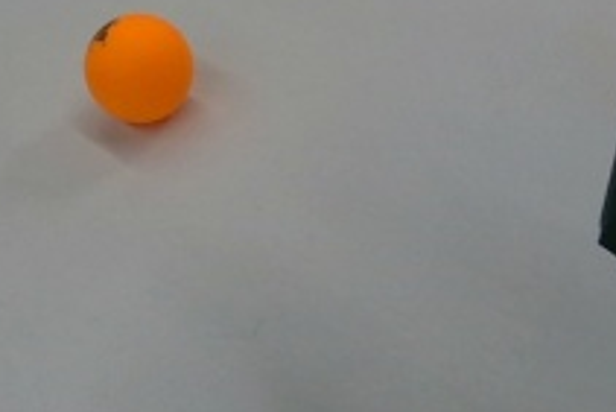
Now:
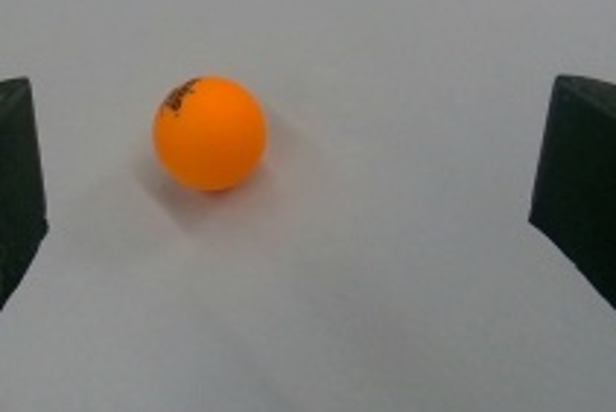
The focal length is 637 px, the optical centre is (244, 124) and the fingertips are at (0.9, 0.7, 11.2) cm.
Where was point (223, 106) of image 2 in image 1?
[148, 35]
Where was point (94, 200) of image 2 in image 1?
[35, 151]
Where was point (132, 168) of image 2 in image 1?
[71, 119]
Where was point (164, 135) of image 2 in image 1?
[93, 65]
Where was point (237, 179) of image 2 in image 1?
[170, 110]
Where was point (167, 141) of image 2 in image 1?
[96, 69]
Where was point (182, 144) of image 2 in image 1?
[109, 68]
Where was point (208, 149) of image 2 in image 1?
[137, 71]
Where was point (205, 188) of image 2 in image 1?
[140, 121]
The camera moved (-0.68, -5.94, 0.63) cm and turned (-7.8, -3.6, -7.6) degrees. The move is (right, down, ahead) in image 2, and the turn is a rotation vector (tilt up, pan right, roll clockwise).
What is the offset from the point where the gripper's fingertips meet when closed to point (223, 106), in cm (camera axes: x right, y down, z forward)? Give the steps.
Same point in image 1: (148, 35)
Lens distortion: small
With the camera's turn undone = (148, 35) rotated by (7.8, 3.6, 7.6) degrees = (205, -64)
Parallax in y = -64 − 106 = -170 px
Pixels from centre = -64 − 124 = -188 px
Depth = (focal length × move down − pixels from centre × move ahead) / parallax = (637 × (-5.94) − (-188) × 0.63) / (-170) = (-3783.78 − (-118.44)) / (-170) = -3665.34 / (-170) = 21.6 cm
Right of the camera = (x − centre x) × depth / focal length = (223 − 244) × 21.6 / 637 = -0.7 cm
Down from the camera = (y − centre y) × depth / focal length = (106 − 124) × 21.6 / 637 = -0.6 cm
Offset = (right, down, depth) − fingertips = (-0.7, -0.6, 21.6) − (0.9, 0.7, 11.2) = (-1.6, -1.3, 10.4) cm
Would closing now pinch that exact spot? no
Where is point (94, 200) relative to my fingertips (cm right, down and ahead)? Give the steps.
Same point in image 1: (35, 151)
Lens distortion: small
With the camera's turn undone = (35, 151) rotated by (7.8, 3.6, 7.6) degrees = (81, 40)
Parallax in y = 40 − 200 = -160 px
Pixels from centre = 40 − 124 = -84 px
Depth = (focal length × move down − pixels from centre × move ahead) / parallax = (637 × (-5.94) − (-84) × 0.63) / (-160) = (-3783.78 − (-52.92)) / (-160) = -3730.86 / (-160) = 23.3 cm
Right of the camera = (x − centre x) × depth / focal length = (94 − 244) × 23.3 / 637 = -5.5 cm
Down from the camera = (y − centre y) × depth / focal length = (200 − 124) × 23.3 / 637 = 2.8 cm
Offset = (right, down, depth) − fingertips = (-5.5, 2.8, 23.3) − (0.9, 0.7, 11.2) = (-6.4, 2.1, 12.1) cm
Would closing now pinch that exact spot? no
